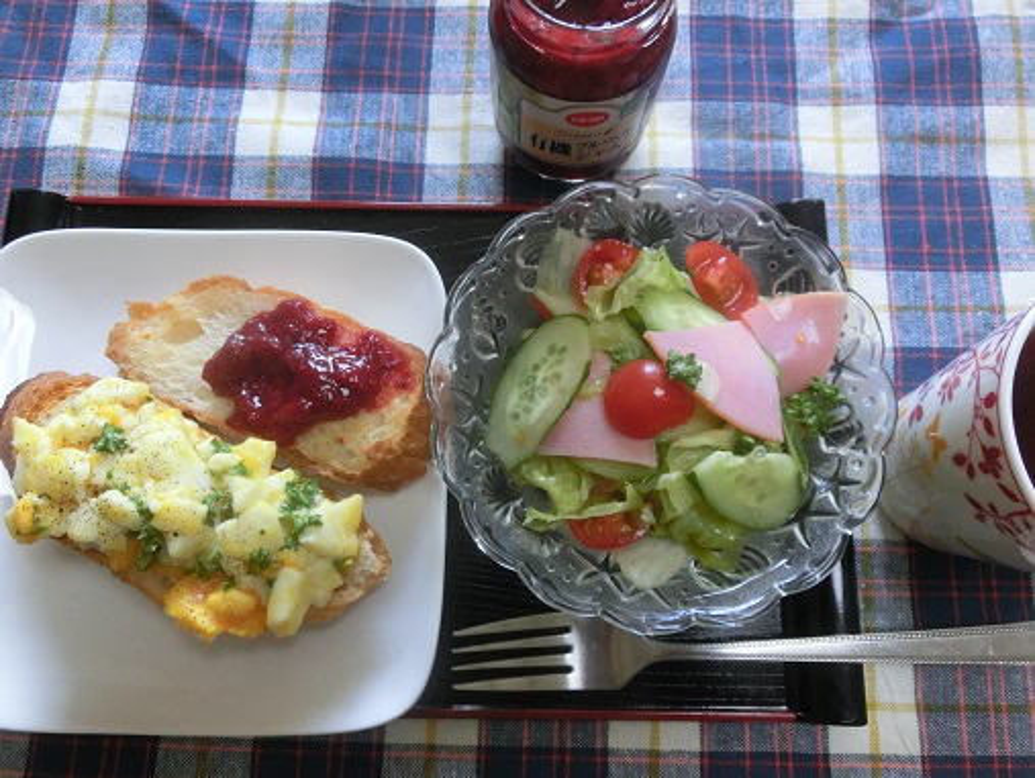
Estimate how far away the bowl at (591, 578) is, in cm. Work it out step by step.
Endpoints: (429, 402), (895, 402)
Real size ≈ 16.5 cm
Size in pixels = 895 − 429 = 466 px
Focal length ≈ 750 px
Depth = focal length × real size ÷ size in pixels = 750 × 16.5 ÷ 466 = 26.6 cm
